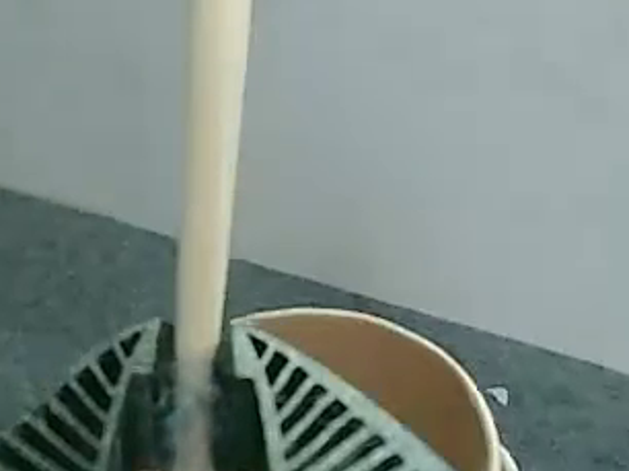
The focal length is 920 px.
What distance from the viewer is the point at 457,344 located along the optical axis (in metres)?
0.51

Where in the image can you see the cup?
(401, 389)

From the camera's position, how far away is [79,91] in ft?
1.88

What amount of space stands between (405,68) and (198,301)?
0.36m

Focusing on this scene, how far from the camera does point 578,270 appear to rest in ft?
1.56

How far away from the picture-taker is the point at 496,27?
0.44m

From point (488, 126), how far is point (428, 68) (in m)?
0.04

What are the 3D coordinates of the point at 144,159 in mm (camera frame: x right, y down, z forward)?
(-106, -47, 574)

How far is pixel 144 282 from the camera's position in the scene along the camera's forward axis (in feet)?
1.78

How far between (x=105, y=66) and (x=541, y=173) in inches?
10.48

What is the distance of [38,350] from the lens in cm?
48.6

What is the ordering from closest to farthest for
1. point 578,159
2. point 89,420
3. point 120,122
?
point 89,420 < point 578,159 < point 120,122

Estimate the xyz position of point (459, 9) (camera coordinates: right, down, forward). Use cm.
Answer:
(7.0, -10.9, 44.2)

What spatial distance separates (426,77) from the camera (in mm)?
466

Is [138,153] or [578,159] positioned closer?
[578,159]

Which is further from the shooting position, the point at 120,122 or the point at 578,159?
the point at 120,122

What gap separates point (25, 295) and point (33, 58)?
6.11 inches

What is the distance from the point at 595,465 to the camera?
43.4 centimetres
